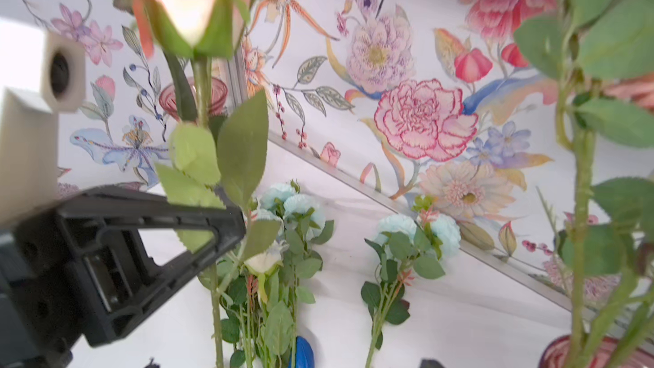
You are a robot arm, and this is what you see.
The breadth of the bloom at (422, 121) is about 12.7 centimetres.
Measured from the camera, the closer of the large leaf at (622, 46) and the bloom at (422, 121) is the large leaf.
